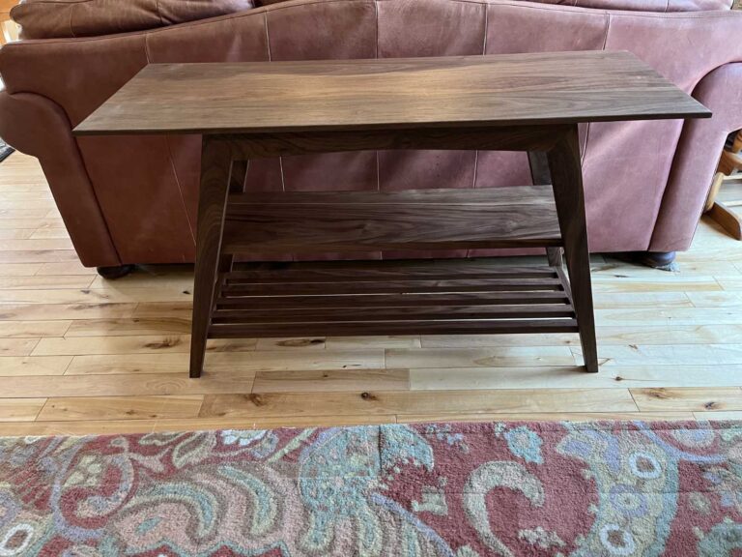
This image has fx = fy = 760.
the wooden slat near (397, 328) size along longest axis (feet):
3
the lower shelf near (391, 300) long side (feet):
3
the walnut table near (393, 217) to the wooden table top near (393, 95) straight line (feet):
1
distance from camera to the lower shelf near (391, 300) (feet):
6
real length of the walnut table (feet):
4
